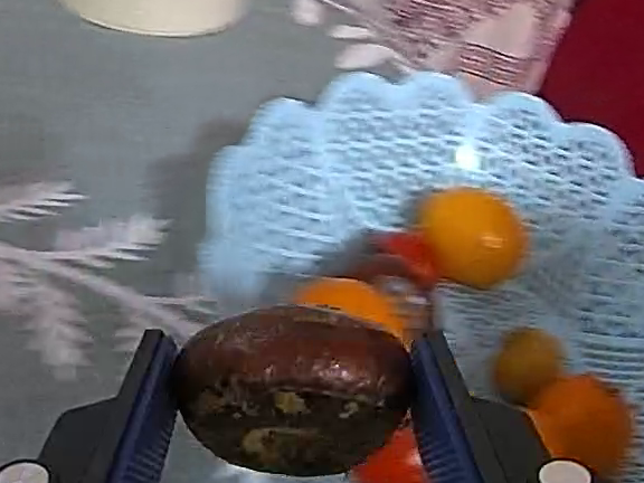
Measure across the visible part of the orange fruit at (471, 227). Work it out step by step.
True size ≈ 4.1 cm
Opposite edges: (454, 188), (496, 283)
Size in the image = √((496 − 454)² + (283 − 188)²) = 104 px
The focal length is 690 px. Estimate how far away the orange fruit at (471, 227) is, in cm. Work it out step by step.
Distance from the camera = focal length × true size ÷ size in the image = 690 × 4.1 ÷ 104 = 27.2 cm
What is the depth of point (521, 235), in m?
0.261
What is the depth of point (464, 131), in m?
0.293
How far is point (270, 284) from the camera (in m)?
0.226
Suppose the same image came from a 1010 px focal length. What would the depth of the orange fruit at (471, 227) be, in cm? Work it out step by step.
Distance from the camera = focal length × true size ÷ size in the image = 1010 × 4.1 ÷ 104 = 39.8 cm
